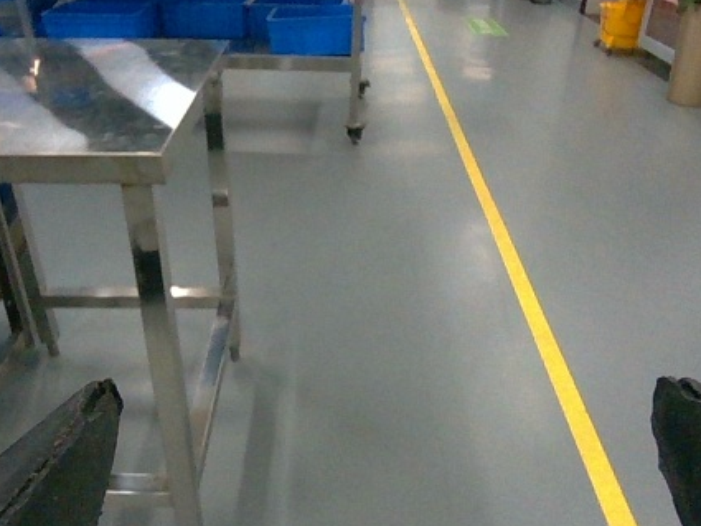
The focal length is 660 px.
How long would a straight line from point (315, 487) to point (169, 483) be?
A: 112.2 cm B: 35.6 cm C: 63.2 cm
B

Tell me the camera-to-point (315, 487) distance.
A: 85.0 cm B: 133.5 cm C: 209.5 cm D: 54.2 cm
B

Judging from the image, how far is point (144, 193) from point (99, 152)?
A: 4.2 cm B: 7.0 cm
B

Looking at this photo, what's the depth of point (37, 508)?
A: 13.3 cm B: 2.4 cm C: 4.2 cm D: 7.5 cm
D

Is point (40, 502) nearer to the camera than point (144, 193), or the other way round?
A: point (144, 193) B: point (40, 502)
B

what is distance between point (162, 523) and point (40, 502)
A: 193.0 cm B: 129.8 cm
B

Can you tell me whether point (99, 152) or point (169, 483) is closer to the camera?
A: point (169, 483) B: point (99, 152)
B

